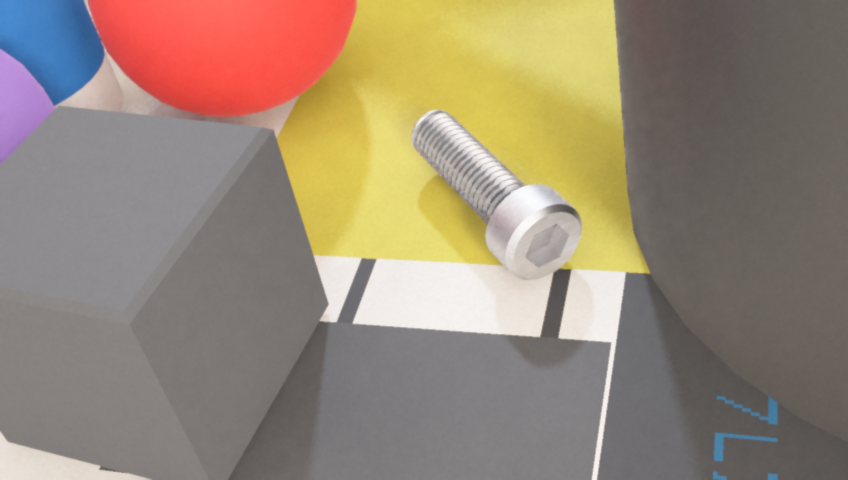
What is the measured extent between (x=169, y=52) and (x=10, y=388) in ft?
0.301

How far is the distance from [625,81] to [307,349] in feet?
0.273

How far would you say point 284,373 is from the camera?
20.7 centimetres

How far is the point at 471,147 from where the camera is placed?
0.232 metres

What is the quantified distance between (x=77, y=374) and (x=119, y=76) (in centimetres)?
15.3

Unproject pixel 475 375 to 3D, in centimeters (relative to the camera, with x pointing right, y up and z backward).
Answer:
(1.0, -2.6, -20.3)

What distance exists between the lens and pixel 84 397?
18.2 cm

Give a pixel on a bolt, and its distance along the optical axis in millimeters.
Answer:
(500, 199), 218 millimeters

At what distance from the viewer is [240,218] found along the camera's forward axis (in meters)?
0.184

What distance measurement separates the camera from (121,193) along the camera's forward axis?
18.2 cm

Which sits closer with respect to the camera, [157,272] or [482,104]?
[157,272]

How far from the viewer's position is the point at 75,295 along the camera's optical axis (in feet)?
0.537

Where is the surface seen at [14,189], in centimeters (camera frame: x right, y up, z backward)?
(-7.4, 0.9, -18.8)

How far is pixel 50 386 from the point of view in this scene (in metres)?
0.184

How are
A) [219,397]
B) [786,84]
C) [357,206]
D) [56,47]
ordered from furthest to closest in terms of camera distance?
1. [56,47]
2. [357,206]
3. [219,397]
4. [786,84]

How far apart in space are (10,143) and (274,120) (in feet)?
0.269

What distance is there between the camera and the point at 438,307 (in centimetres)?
21.8

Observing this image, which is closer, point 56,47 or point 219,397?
point 219,397
